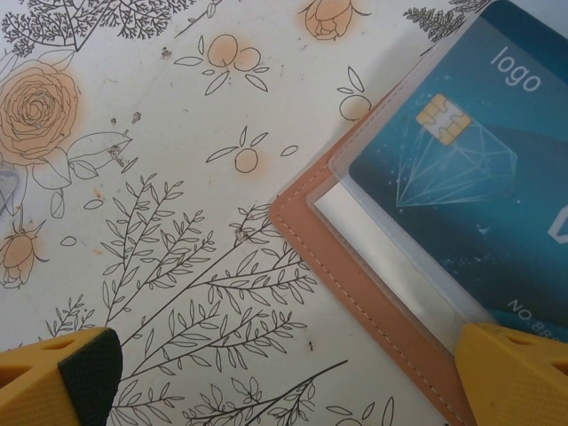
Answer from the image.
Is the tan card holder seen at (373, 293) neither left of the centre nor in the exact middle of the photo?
Yes
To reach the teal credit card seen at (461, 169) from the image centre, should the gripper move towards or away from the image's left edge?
Away from
